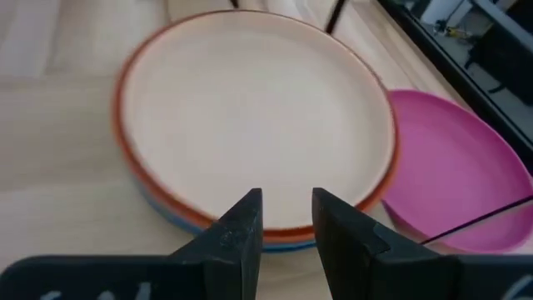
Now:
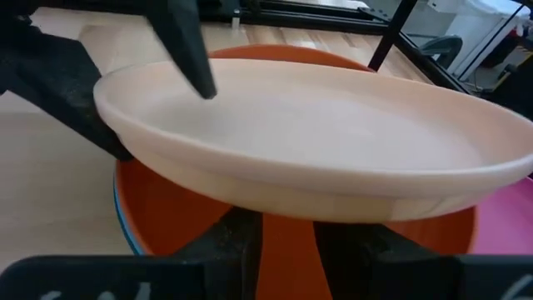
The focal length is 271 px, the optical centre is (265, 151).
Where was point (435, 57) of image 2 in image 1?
[408, 6]
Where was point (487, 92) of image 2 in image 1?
[476, 38]
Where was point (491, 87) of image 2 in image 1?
[480, 33]
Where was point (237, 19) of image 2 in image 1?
out of view
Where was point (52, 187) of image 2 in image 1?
[71, 135]
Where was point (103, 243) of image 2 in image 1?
[120, 173]
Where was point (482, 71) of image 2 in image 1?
[473, 16]
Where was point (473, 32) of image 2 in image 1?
out of view
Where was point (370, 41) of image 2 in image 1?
out of view
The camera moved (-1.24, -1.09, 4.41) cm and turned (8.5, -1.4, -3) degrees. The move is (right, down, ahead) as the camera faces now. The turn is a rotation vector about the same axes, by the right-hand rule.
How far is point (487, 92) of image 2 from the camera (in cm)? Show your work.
In image 1: (476, 38)
Lens distortion: small
With the camera's turn undone = (476, 38) rotated by (-8.5, 1.4, 3) degrees = (481, 92)
Shift in x = 481 - 487 = -6 px, too small to triangulate
Estimated depth ≈ 219.9 cm
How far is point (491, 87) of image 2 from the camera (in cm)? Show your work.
In image 1: (480, 33)
Lens distortion: small
With the camera's turn undone = (480, 33) rotated by (-8.5, 1.4, 3) degrees = (485, 87)
Shift in x = 485 - 491 = -6 px, too small to triangulate
Estimated depth ≈ 227.8 cm
